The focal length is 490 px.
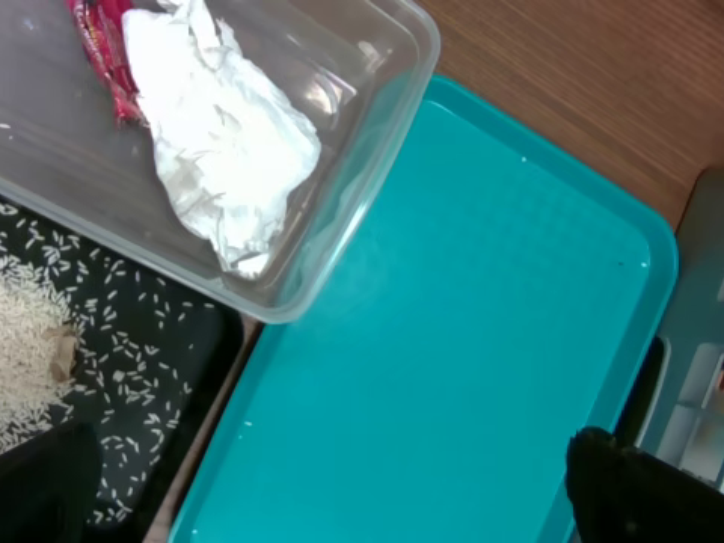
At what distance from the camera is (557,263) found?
41.3cm

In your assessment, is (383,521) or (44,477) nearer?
(44,477)

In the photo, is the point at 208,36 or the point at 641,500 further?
the point at 208,36

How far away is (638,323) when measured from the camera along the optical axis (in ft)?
1.421

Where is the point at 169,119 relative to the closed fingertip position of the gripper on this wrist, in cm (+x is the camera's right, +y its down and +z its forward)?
(-10.8, -12.4, 18.8)

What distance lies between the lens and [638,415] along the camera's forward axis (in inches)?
16.25

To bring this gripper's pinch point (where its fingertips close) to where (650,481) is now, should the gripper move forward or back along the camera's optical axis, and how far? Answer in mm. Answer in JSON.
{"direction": "back", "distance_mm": 21}

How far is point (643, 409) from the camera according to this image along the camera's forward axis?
413mm

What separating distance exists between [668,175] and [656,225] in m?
0.057

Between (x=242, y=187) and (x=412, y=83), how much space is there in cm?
11.7

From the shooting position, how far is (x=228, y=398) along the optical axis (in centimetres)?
33.6

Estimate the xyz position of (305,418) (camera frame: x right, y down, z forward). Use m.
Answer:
(-0.042, 0.107, 0.354)

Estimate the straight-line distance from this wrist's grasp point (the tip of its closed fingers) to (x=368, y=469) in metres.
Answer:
0.299

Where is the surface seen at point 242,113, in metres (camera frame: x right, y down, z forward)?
(-0.074, -0.096, 0.296)

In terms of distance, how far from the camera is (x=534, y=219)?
405 millimetres

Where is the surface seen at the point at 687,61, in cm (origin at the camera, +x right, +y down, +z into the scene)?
(29.1, -18.9, 45.1)

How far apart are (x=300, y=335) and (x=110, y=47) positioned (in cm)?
21.5

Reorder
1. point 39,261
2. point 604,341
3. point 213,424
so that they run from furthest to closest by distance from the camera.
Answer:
1. point 604,341
2. point 213,424
3. point 39,261

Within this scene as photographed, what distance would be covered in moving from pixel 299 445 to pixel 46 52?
310 mm

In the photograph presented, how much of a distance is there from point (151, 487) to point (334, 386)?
0.142 m

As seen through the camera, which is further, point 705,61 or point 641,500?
point 705,61

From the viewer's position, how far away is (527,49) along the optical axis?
40.1cm

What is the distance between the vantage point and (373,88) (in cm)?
34.8

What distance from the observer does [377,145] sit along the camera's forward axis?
0.266 m

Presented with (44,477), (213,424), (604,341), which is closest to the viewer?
(44,477)

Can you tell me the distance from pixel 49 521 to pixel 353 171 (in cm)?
24.7

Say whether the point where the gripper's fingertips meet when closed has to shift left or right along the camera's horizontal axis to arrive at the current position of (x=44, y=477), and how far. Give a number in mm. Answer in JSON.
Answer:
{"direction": "left", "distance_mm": 44}
